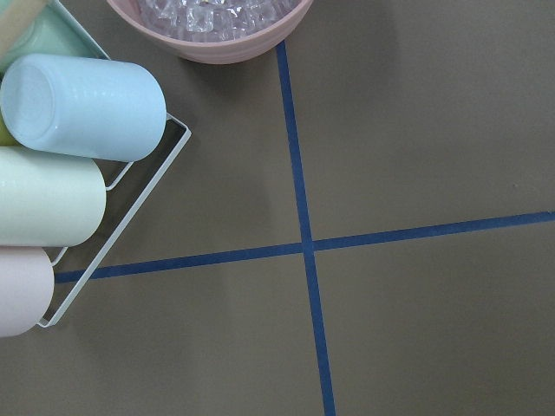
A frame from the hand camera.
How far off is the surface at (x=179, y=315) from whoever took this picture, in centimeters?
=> Approximately 37.5cm.
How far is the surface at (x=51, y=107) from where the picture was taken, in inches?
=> Approximately 9.3in.
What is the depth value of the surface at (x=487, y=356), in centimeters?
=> Approximately 36.9cm.
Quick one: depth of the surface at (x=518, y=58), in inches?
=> Approximately 15.8in.
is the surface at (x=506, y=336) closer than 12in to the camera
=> No.
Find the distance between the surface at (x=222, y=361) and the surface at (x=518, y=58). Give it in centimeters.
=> Approximately 41.3cm.
